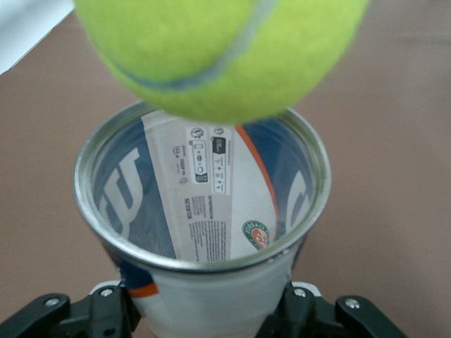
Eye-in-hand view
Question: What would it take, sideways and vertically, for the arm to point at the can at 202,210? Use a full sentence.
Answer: In the plane at right angles to the fingers, the tool must move to align with the can at 202,210 by 0.5 centimetres to the left and 3.8 centimetres up.

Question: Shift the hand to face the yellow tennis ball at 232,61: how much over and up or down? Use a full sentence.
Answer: The in-plane displacement between the gripper axis and the yellow tennis ball at 232,61 amounts to 1.2 centimetres to the right and 9.8 centimetres up.

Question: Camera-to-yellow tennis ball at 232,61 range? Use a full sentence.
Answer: The camera's distance to the yellow tennis ball at 232,61 comes out to 7.0 centimetres.

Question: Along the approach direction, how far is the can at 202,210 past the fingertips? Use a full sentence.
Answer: In the gripper's forward direction, the gap from the tips to the can at 202,210 measures 0.5 centimetres.

